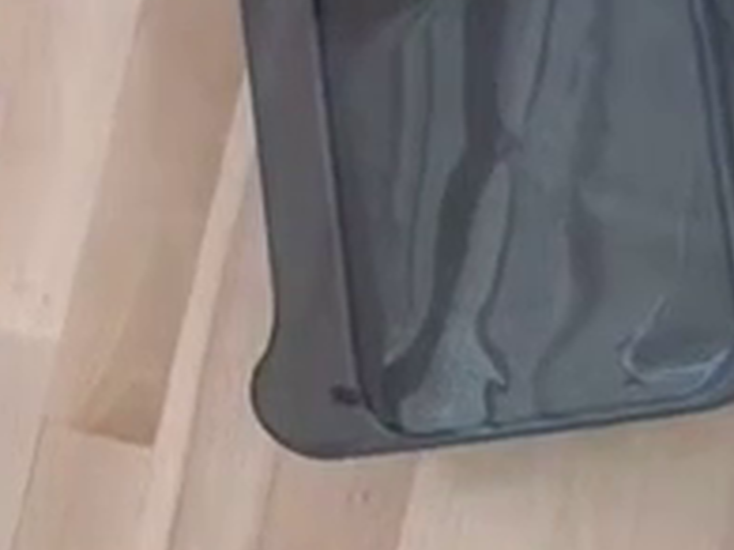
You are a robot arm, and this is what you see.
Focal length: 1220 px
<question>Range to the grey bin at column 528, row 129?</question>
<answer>Estimated at 411 mm.</answer>
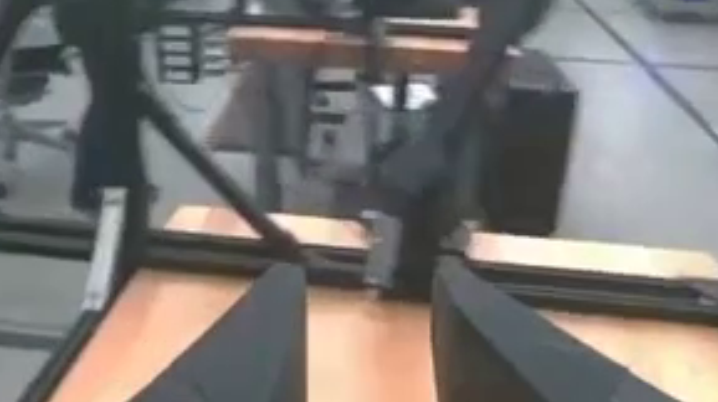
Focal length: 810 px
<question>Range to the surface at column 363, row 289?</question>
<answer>Estimated at 985 mm.</answer>
